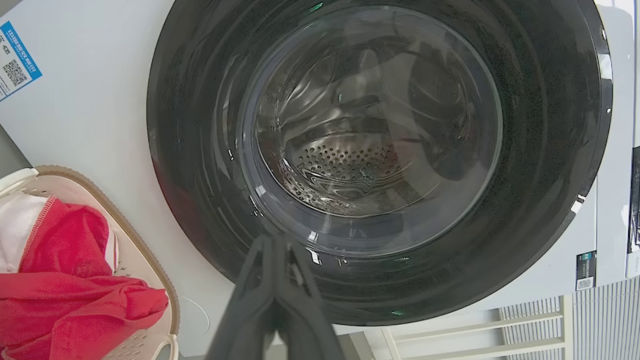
nearer of the white rack seen at (466, 358) and pixel (49, 197): pixel (49, 197)
pixel (628, 125) distance from viewpoint: 36.3 cm
more distant of pixel (18, 330) / pixel (566, 279): pixel (566, 279)
pixel (620, 165) camera distance: 38.3 cm
pixel (411, 134) ↔ the white rack seen at (466, 358) distance: 138.3 cm
viewer distance to pixel (411, 134): 39.7 cm
pixel (519, 104) camera depth: 33.9 cm
Euclidean pixel (18, 330)–pixel (628, 125): 64.1 cm
